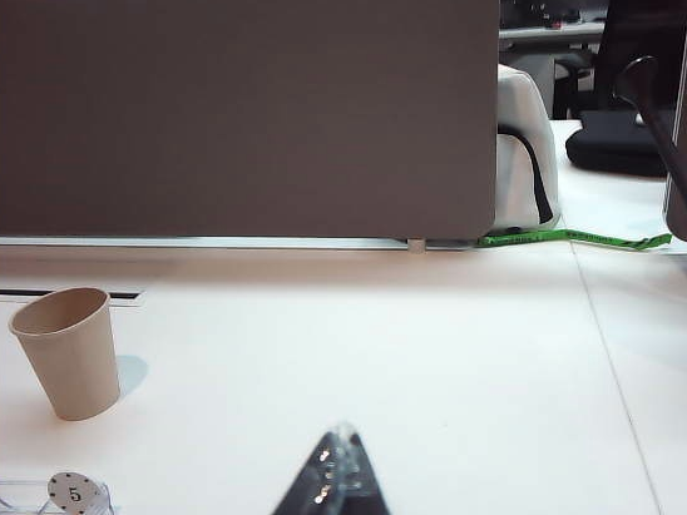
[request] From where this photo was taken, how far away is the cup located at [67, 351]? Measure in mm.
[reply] About 450 millimeters.
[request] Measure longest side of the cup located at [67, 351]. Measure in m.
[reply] About 0.111 meters.
